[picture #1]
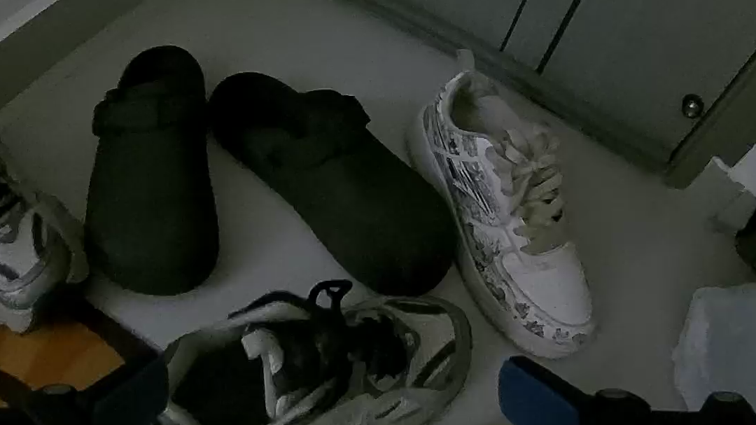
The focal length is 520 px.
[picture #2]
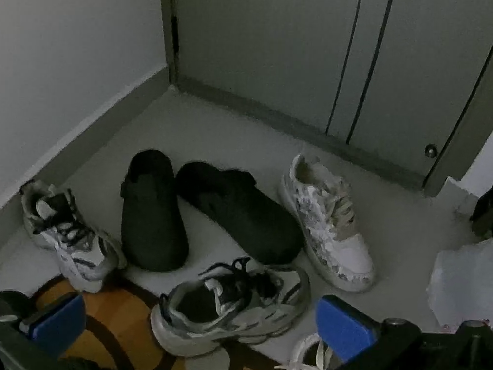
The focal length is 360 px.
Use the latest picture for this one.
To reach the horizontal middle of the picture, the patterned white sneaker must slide right.
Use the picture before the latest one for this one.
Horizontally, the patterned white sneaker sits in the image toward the right.
